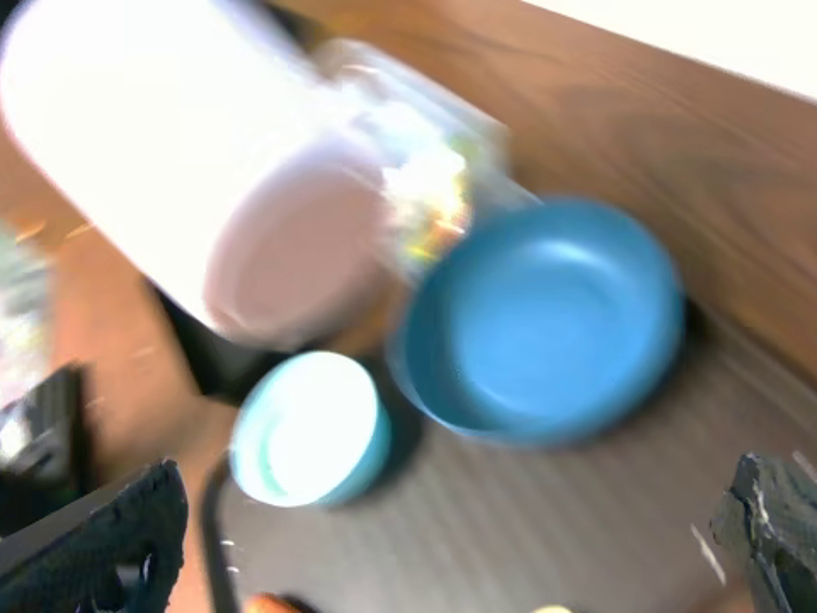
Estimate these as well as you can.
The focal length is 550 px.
Seen in this image, does the gripper lie right or left of the dark brown tray near 502,530?

left

If the robot picked up the dark brown tray near 502,530, which horizontal direction would it need to carry it to reach the light blue cup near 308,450?

left

